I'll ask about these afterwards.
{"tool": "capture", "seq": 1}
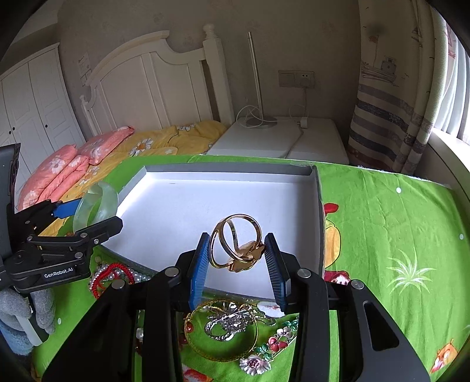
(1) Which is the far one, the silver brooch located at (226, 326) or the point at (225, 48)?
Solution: The point at (225, 48).
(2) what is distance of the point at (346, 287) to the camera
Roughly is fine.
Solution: 6 centimetres.
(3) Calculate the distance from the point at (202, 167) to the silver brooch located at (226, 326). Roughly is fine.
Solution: 22 centimetres.
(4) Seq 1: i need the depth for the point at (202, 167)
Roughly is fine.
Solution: 27 centimetres.
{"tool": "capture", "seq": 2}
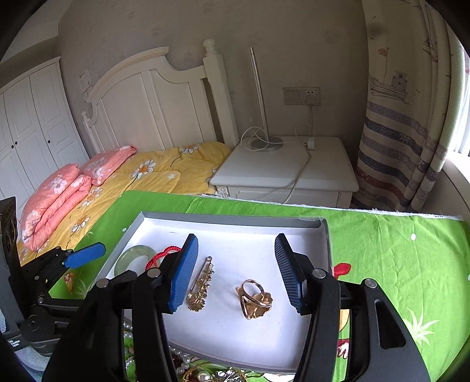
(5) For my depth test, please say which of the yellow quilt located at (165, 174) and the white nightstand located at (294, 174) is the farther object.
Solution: The yellow quilt.
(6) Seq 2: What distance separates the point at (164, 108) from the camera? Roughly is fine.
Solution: 93 centimetres.
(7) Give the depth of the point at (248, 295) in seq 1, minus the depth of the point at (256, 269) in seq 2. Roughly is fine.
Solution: -5 centimetres.
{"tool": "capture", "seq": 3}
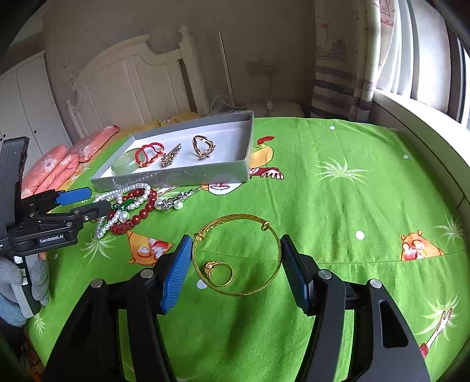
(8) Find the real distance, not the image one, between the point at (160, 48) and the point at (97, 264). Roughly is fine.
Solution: 118 centimetres.
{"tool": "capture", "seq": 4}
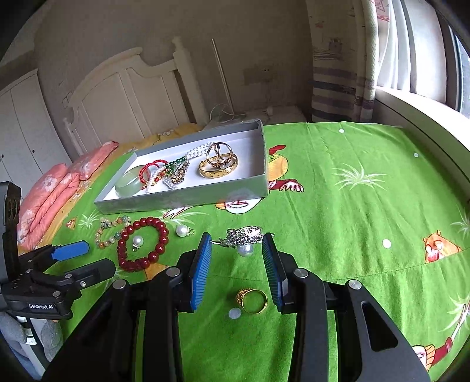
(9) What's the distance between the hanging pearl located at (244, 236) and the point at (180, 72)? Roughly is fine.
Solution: 103 centimetres.
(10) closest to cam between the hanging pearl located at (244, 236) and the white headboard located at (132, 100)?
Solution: The hanging pearl.
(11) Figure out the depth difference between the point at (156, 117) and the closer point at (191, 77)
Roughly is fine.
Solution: 21 centimetres.
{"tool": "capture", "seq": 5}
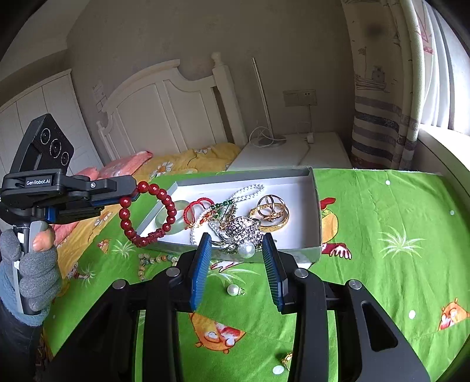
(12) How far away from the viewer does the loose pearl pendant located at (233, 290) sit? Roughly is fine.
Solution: 18 centimetres.
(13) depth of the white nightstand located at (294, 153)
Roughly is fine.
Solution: 74 centimetres.
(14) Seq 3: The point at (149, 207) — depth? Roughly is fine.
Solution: 21 centimetres.
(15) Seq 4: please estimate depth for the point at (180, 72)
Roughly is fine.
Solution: 80 centimetres.
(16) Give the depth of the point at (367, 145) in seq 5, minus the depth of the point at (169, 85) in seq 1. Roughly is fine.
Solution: -34 centimetres.
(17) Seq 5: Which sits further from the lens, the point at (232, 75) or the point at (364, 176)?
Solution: The point at (232, 75).
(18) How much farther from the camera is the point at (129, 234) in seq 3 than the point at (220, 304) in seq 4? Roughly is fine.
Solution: 6 centimetres.
